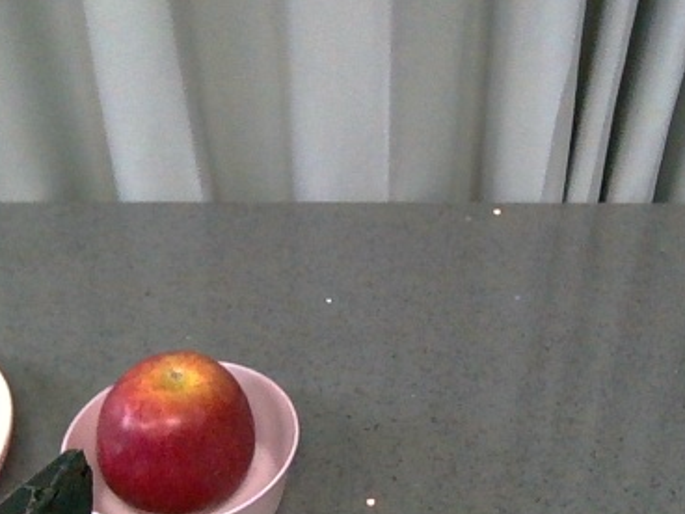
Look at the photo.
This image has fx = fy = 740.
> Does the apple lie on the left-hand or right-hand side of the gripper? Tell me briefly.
The answer is left.
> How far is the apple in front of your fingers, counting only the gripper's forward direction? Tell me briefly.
7.6 inches forward.
